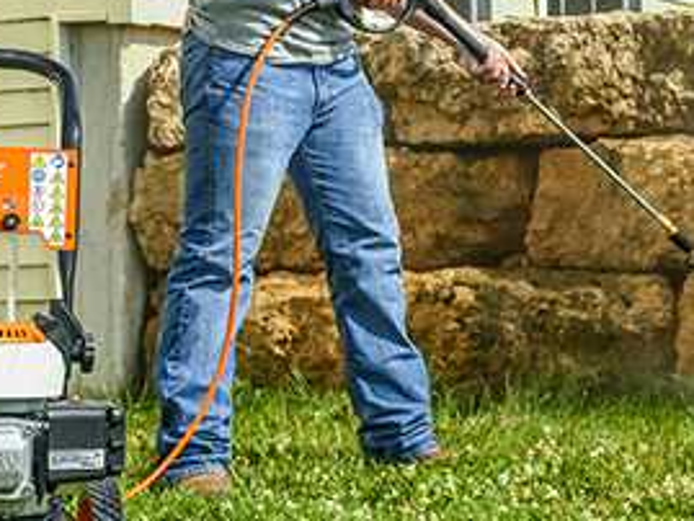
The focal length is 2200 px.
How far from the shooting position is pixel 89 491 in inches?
144

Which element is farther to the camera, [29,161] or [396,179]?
[396,179]

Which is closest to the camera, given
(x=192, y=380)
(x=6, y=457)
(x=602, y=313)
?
(x=6, y=457)

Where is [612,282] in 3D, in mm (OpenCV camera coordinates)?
(876, 72, 7237)

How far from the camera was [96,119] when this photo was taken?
27.3ft

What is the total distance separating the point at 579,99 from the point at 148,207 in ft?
5.73

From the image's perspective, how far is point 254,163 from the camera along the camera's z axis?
5.58 metres

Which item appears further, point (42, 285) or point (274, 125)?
point (42, 285)

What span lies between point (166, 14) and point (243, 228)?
9.22 ft

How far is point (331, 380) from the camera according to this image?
7782mm

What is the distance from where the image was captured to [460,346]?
748 centimetres

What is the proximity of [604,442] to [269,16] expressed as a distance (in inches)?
59.8

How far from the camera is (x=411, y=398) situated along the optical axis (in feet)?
19.4

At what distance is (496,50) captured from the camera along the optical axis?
584cm

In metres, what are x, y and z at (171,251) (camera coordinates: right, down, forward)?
(-0.64, -0.03, 8.16)

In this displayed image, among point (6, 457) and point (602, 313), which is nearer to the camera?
point (6, 457)

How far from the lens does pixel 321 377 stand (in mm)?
7801

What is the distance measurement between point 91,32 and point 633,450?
3.25 m

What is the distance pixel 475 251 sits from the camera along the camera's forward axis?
25.1 ft

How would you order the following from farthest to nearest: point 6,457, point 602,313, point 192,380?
point 602,313
point 192,380
point 6,457

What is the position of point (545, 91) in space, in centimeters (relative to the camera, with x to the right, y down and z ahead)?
(67, -57, 745)

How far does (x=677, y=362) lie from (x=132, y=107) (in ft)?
7.88

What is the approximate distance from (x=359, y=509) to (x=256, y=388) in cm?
270
